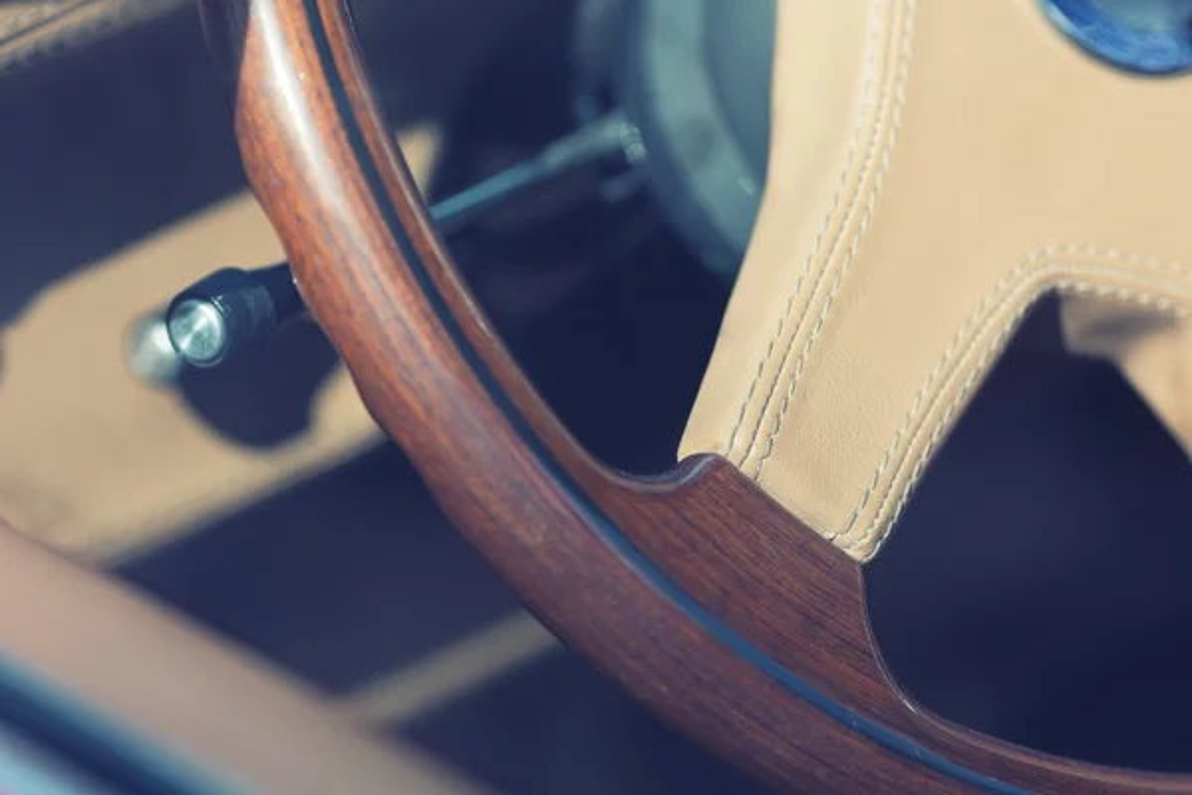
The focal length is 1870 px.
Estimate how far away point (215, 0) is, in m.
0.388
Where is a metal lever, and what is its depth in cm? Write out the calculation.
Position in the image: (277, 299)
Opposite edges: (134, 358), (634, 128)
Size in pixels = sqrt((634 - 134)**2 + (358 - 128)**2) = 550 px
Real size ~ 13.0 cm
Depth = focal length * real size / size in pixels = 1870 * 13.0 / 550 = 44.2 cm
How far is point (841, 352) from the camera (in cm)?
42.2
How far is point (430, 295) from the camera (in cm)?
38.6
